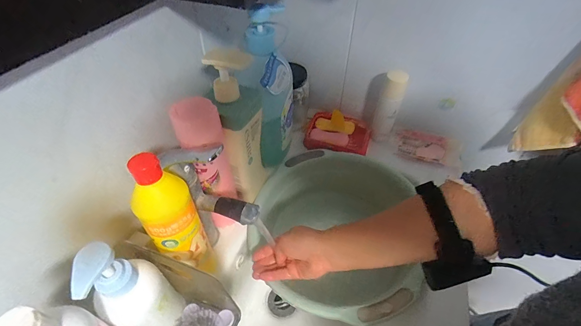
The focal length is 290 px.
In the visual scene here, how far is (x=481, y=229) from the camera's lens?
0.958 ft

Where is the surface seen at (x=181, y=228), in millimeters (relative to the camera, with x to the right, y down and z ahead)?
(-124, 75, 332)

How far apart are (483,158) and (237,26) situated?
0.55 metres

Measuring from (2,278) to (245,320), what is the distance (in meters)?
0.35

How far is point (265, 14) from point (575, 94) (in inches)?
19.17

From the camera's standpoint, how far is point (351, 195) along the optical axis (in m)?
0.62

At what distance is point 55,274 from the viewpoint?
31.1cm

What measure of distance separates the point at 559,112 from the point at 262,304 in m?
0.61

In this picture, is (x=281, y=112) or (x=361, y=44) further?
(x=361, y=44)

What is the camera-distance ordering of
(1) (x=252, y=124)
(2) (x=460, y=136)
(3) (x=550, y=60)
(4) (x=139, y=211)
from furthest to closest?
1. (2) (x=460, y=136)
2. (3) (x=550, y=60)
3. (1) (x=252, y=124)
4. (4) (x=139, y=211)

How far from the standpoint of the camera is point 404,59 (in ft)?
1.85

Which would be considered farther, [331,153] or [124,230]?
[331,153]

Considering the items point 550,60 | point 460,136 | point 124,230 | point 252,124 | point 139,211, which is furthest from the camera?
point 460,136

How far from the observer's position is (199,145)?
36.7 centimetres

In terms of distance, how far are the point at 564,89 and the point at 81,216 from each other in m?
0.72

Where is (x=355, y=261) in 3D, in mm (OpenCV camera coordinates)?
(78, 118, 348)

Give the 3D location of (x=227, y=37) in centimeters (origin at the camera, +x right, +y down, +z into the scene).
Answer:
(-11.2, -22.2, 51.7)

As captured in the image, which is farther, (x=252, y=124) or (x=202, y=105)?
(x=252, y=124)

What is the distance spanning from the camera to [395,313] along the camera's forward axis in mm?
395

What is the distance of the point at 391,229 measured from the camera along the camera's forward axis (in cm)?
32.8

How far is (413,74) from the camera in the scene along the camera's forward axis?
588mm

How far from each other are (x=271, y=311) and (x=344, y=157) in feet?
1.05

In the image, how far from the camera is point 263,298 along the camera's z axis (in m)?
0.55
